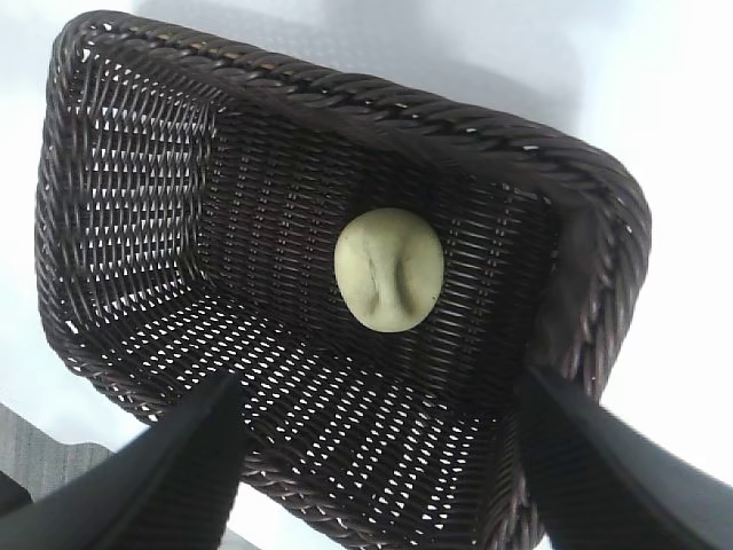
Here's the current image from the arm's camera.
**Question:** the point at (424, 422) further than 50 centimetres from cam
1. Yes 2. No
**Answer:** 2

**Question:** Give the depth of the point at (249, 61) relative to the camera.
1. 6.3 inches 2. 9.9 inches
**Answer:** 2

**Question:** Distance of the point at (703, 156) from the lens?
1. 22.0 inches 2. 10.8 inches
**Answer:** 2

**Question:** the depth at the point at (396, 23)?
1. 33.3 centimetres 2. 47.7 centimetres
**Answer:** 1

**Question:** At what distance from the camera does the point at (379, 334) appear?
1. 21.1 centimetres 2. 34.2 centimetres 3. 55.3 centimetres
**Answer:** 2

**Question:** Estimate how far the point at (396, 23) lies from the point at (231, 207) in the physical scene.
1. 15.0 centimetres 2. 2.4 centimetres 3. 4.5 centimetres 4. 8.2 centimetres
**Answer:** 1

